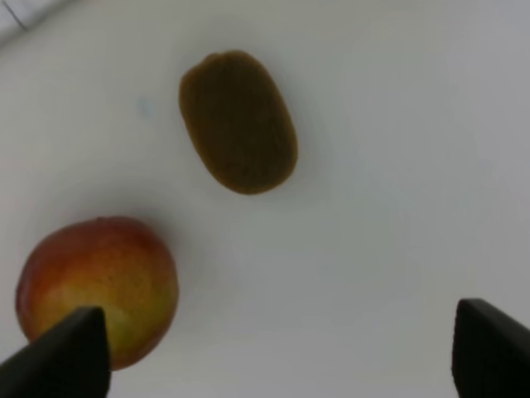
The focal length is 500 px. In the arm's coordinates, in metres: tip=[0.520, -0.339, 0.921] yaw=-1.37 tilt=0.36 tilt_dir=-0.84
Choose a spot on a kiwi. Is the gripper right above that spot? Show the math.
Kiwi: at (238, 119)
Where the gripper would land: (173, 192)
Error right in the picture ≈ 0.030 m
Error up in the picture ≈ 0.043 m
Picture right, in the arm's axes = (cos(yaw), sin(yaw)) = (cos(-1.37), sin(-1.37)) = (0.199, -0.980)
Picture up, in the arm's axes = (-sin(yaw), cos(yaw)) = (0.980, 0.199)
Move = error right × picture right + error up × picture up = 0.030 × (0.199, -0.980) + 0.043 × (0.980, 0.199) = (0.048, -0.021) m
Target = tip + move = (0.520, -0.339) + (0.048, -0.021) = (0.568, -0.360) m
Distance to move = √(0.048² + (-0.021)²) = 0.052 m
Lined up (within 0.02 m)? 0.052 ≥ 0.02, so no
